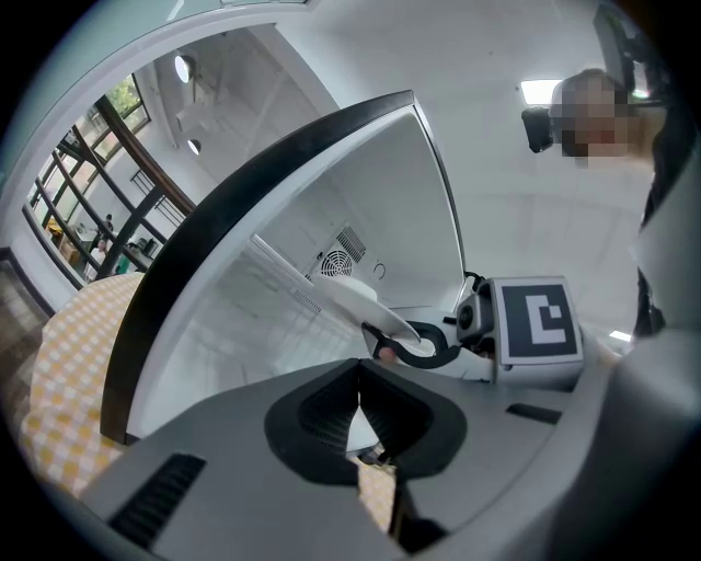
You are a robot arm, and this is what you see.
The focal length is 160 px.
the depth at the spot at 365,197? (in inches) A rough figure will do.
12 in, roughly.
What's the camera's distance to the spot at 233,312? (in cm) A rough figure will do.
Looks like 25 cm.
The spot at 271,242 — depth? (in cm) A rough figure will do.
The camera is 27 cm from the spot at 271,242.
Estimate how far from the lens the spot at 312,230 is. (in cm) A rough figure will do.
The depth is 31 cm.
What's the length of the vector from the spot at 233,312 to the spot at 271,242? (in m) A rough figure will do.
My estimate is 0.14 m.
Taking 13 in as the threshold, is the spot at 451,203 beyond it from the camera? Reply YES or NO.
NO
